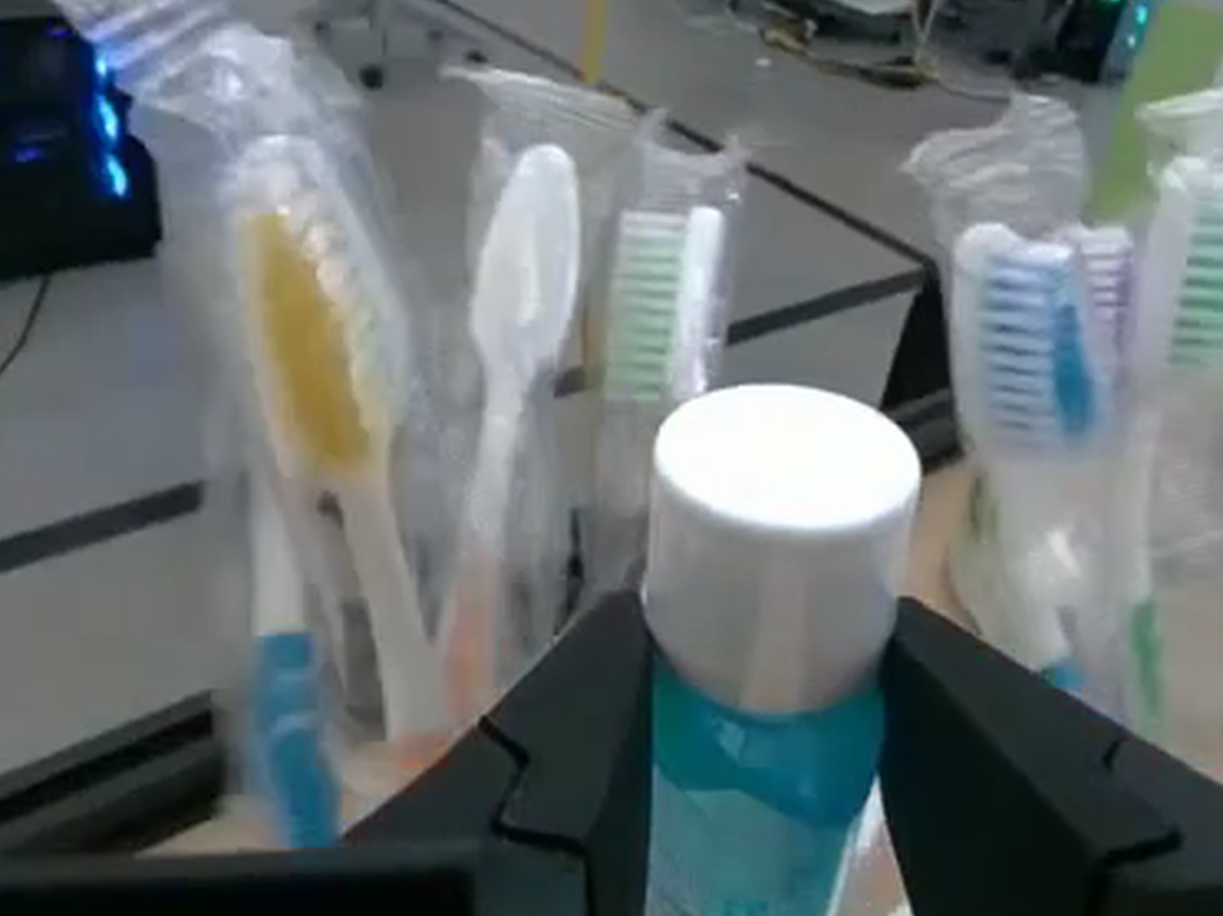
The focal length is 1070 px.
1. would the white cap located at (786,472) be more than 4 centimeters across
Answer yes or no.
no
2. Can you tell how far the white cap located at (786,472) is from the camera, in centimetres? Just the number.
9.3
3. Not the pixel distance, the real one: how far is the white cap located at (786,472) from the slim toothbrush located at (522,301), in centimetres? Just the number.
5.4
